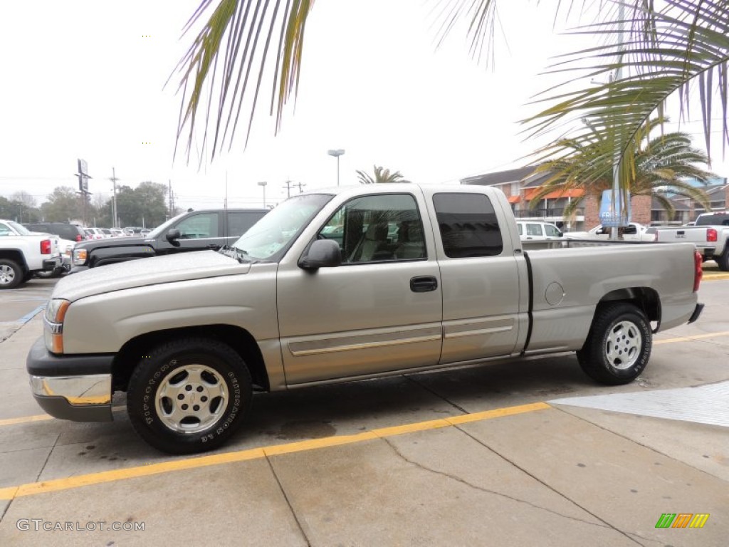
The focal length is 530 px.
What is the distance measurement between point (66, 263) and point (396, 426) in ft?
45.2

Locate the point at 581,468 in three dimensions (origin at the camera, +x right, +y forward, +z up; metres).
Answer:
(1.36, 3.28, -1.21)

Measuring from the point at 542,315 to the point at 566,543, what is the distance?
86.4 inches

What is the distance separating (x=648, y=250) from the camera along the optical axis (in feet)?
16.1

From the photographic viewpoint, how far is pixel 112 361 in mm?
3303

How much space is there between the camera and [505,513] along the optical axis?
2.79m

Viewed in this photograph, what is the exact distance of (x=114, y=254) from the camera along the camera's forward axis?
9180 millimetres

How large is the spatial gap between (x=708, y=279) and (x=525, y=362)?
10339mm

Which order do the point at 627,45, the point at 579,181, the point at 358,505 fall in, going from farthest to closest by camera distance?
the point at 358,505, the point at 579,181, the point at 627,45

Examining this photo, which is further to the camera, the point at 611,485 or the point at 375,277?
the point at 375,277

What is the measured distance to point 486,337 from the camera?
4.27 m

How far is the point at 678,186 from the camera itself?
242 inches

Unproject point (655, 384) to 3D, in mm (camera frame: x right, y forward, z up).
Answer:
(2767, 5008, -1053)

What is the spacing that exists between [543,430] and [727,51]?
279cm

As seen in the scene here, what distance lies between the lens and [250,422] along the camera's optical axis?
13.5 feet

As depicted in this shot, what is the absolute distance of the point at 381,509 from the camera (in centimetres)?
284

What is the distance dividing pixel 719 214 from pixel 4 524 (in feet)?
71.2

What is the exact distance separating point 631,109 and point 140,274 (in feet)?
9.94

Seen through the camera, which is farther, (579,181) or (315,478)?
(315,478)

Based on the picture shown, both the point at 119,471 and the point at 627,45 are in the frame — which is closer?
the point at 627,45

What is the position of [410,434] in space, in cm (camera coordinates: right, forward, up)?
(33, 381, -117)

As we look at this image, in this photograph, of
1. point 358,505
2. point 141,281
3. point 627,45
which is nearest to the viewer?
point 627,45

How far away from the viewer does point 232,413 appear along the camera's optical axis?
3.56 m
